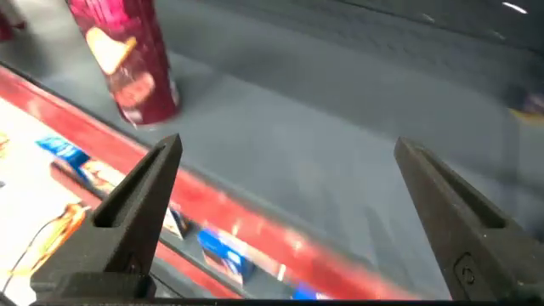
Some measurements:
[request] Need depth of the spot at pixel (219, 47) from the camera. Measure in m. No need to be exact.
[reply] Around 0.38 m.
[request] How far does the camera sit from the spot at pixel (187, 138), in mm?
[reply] Around 280 mm.
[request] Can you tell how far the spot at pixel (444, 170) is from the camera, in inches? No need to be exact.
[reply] Around 4 in.
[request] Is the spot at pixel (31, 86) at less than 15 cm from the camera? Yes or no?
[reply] No.
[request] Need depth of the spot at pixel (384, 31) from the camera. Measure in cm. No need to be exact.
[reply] Around 40 cm.
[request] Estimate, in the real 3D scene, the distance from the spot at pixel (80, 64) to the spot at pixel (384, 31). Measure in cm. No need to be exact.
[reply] Around 41 cm.
